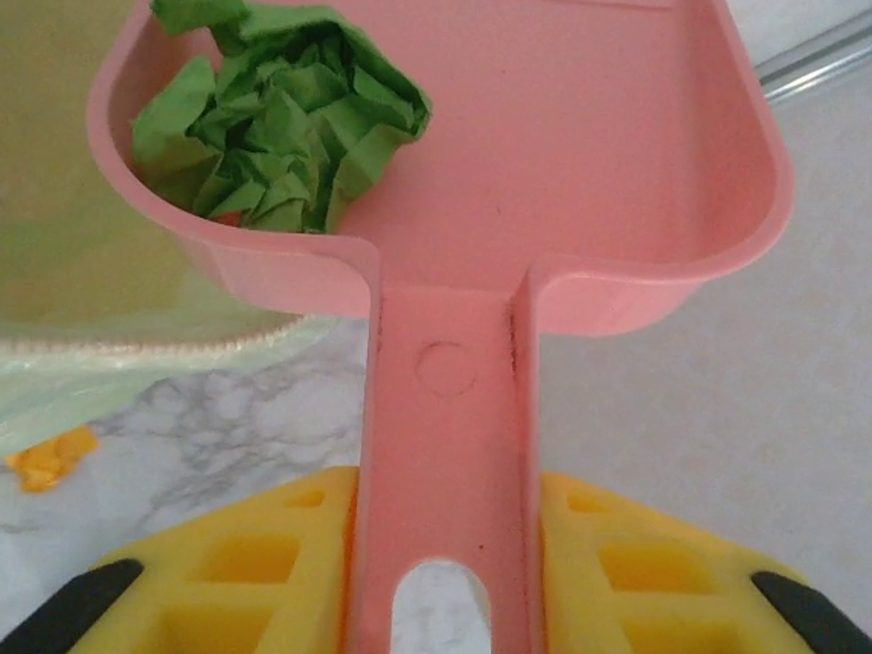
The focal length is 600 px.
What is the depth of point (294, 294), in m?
0.108
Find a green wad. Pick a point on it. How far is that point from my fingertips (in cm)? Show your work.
Where the fingertips would meet: pixel (447, 503), depth ≈ 9.5 cm
Green wad: pixel (276, 115), depth ≈ 11.9 cm
Forward = object depth - fingertip depth = 11.9 - 9.5 = 2.4 cm
Right of the fingertips ≈ -3.4 cm
Down from the fingertips ≈ -7.0 cm
Total distance = √(forward² + right² + down²) = √(2.4² + (-3.4)² + (-7.0)²) = 8.1 cm
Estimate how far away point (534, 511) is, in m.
0.079
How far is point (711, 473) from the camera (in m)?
0.606
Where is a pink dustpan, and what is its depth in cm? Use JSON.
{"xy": [566, 153], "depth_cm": 15.0}
